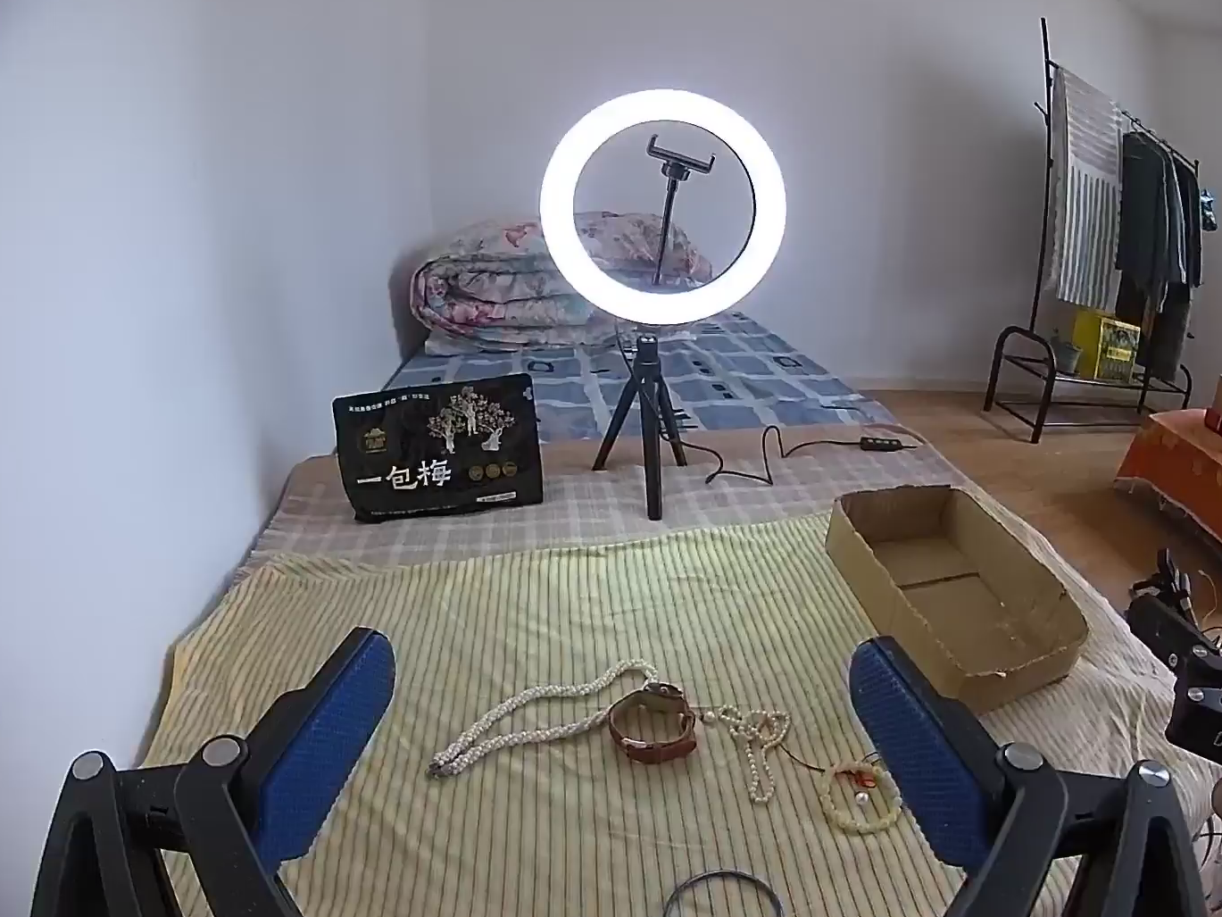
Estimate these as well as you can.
The estimated width of the black snack bag is 15 centimeters.
Measured from the camera, the brown watch is 37 centimeters away.
The camera depth at the yellow striped cloth is 47 centimeters.
From the camera's viewpoint, the closer of the tripod and the folded quilt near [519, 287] is the tripod.
